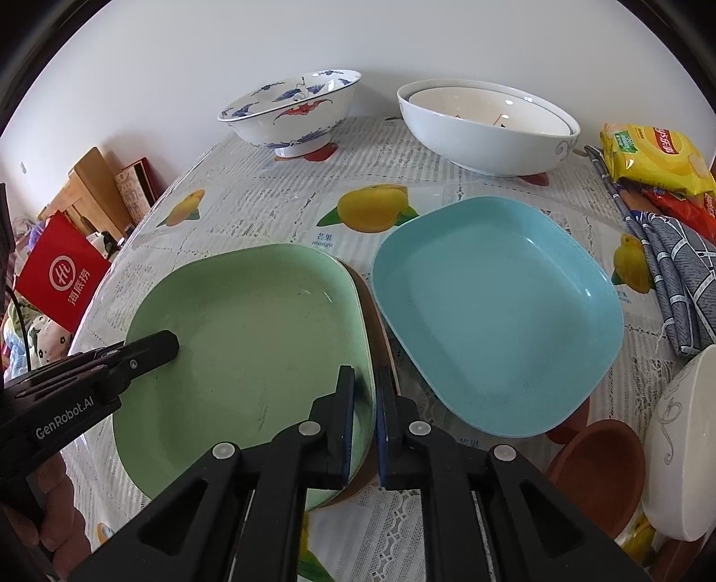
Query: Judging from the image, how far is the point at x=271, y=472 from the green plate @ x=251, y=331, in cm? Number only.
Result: 11.8
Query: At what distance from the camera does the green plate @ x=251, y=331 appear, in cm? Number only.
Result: 16.2
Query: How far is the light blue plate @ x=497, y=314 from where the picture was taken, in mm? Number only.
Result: 153
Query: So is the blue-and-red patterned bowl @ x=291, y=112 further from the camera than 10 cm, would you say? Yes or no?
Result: Yes.
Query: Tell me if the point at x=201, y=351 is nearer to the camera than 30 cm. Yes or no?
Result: Yes.
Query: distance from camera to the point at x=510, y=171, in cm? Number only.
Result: 19.9
